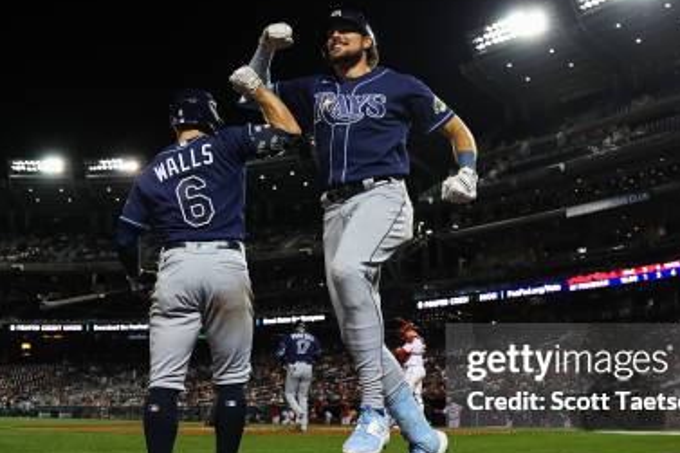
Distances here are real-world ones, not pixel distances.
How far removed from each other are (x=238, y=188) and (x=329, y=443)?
829 cm

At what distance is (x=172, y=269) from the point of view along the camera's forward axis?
4.26 meters

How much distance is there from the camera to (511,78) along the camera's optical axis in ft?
136

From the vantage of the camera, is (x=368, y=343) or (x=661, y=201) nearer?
(x=368, y=343)

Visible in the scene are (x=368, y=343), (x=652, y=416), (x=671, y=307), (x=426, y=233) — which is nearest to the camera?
(x=368, y=343)

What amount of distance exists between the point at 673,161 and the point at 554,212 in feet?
17.6

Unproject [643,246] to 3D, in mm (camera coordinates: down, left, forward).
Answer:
(804, -12192, 30499)

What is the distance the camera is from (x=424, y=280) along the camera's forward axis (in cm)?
3939

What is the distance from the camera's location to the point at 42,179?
47.1 metres

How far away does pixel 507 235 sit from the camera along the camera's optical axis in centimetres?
3881

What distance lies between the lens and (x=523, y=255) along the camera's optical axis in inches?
1498

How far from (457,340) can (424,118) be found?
31.8 metres

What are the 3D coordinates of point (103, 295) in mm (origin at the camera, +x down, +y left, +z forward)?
(4218, 14492, 46687)

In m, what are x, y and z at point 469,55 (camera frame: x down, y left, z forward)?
(-9.06, -6.89, 40.62)

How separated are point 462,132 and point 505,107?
41.2 m

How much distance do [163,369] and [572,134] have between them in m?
36.2

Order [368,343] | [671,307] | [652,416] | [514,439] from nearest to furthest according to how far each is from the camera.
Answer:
[368,343], [514,439], [652,416], [671,307]

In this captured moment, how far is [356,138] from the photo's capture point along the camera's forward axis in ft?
13.6

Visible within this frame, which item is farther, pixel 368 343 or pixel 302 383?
pixel 302 383

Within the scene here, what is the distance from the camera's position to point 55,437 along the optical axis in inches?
512

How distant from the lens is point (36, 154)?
48520 mm

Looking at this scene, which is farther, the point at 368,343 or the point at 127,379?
the point at 127,379

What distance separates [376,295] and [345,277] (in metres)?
0.24
